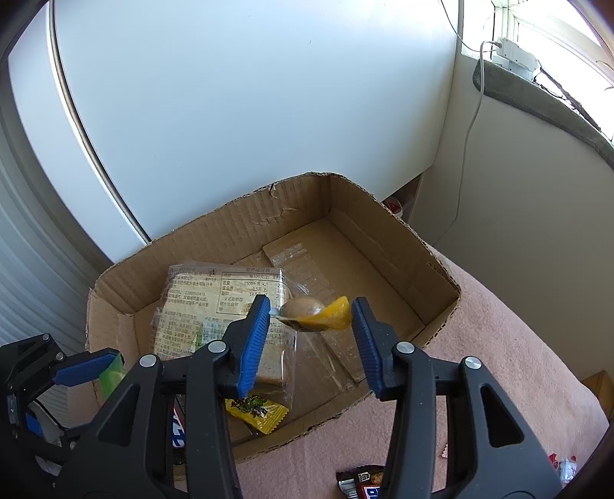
(1) hey which is further back, the yellow pouch located at (315, 314) or the box located at (384, 238)
Solution: the box
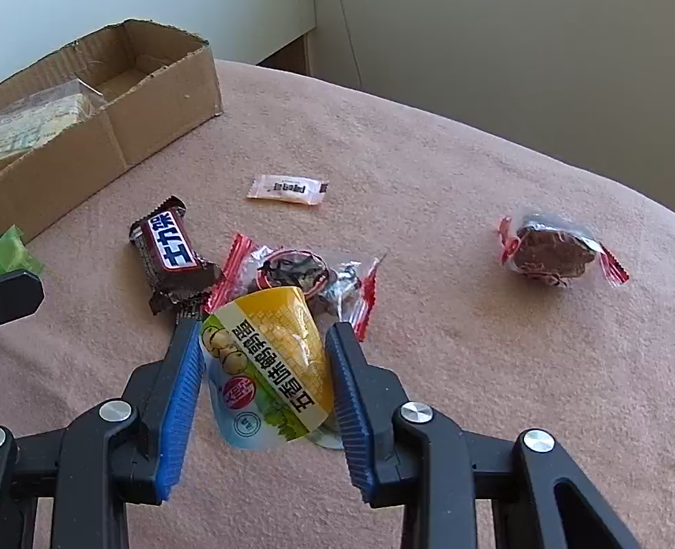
(2) hey which is further back, the point at (298, 219) or the point at (544, 444)
Solution: the point at (298, 219)
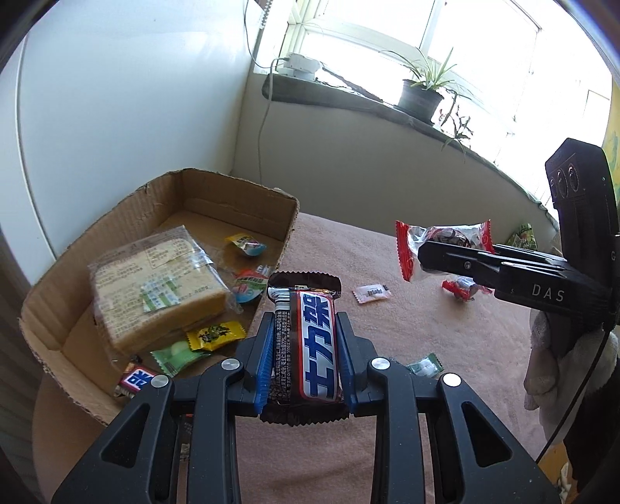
(3) hey which is further back, the point at (182, 241) or the chocolate bar located at (310, 340)
Solution: the point at (182, 241)
